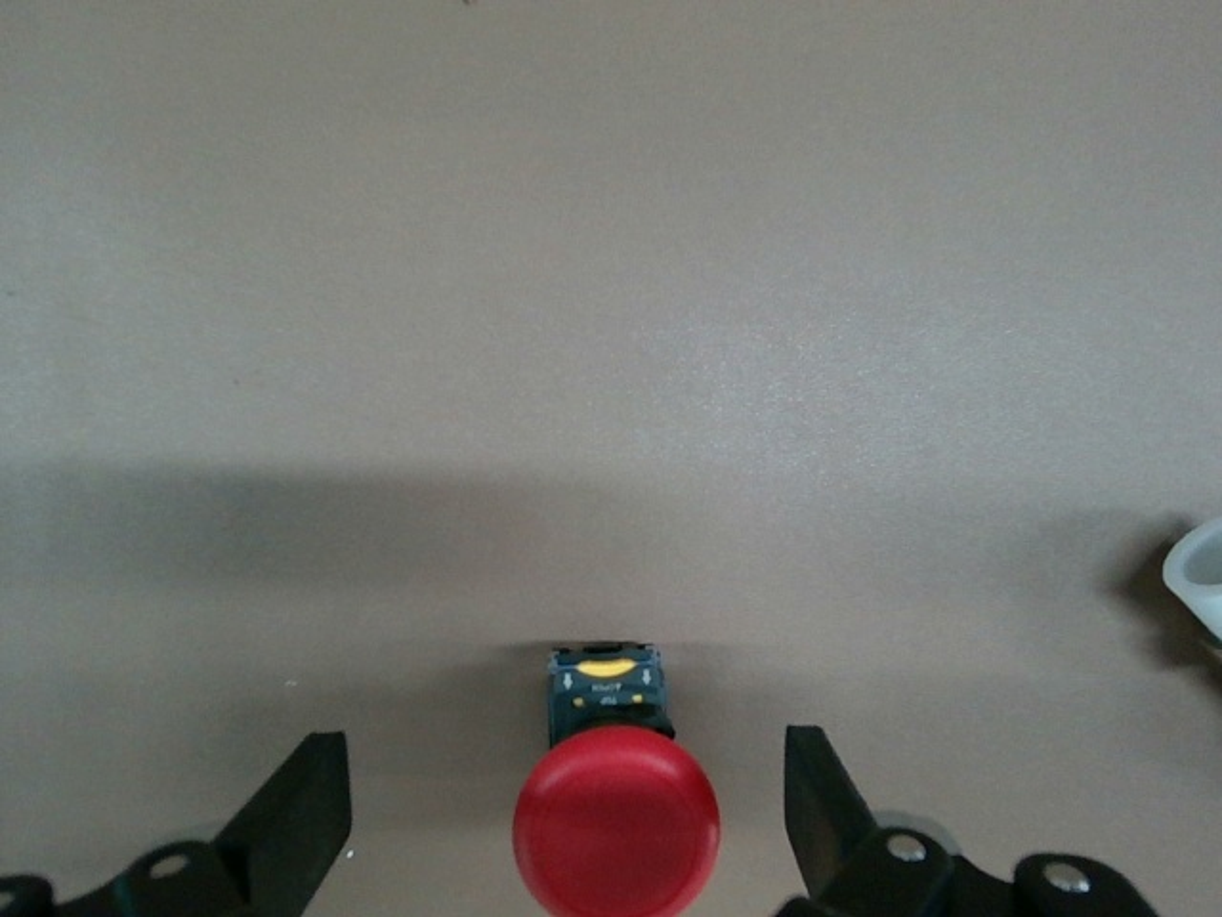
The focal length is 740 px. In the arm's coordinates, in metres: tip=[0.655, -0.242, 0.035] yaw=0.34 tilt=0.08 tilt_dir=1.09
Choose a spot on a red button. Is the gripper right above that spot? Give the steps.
Red button: pixel (617, 822)
Spot straight below the gripper: (570, 746)
Error right in the picture ~ 0.009 m
Error up in the picture ~ -0.002 m
Picture right, in the arm's axes = (cos(yaw), sin(yaw)) = (cos(0.34), sin(0.34)) = (0.943, 0.333)
Picture up, in the arm's axes = (-sin(yaw), cos(yaw)) = (-0.333, 0.943)
Move = error right * picture right + error up * picture up = 0.009 * (0.943, 0.333) + (-0.002) * (-0.333, 0.943) = (0.009, 0.001) m
Goal = tip + move = (0.655, -0.242) + (0.009, 0.001) = (0.664, -0.241) m
Distance to move = sqrt(0.009**2 + 0.001**2) = 0.009 m
Lined up (within 0.02 m)? 0.009 < 0.02, so yes
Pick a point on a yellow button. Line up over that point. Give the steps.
Yellow button: pixel (592, 667)
Spot straight below the gripper: (570, 746)
Error right in the picture ~ 0.006 m
Error up in the picture ~ 0.014 m
Picture right, in the arm's axes = (cos(yaw), sin(yaw)) = (cos(0.34), sin(0.34)) = (0.943, 0.333)
Picture up, in the arm's axes = (-sin(yaw), cos(yaw)) = (-0.333, 0.943)
Move = error right * picture right + error up * picture up = 0.006 * (0.943, 0.333) + 0.014 * (-0.333, 0.943) = (0.001, 0.015) m
Goal = tip + move = (0.655, -0.242) + (0.001, 0.015) = (0.656, -0.227) m
Distance to move = sqrt(0.001**2 + 0.015**2) = 0.015 m
Lined up to begin with (within 0.02 m)? 0.015 < 0.02, so yes
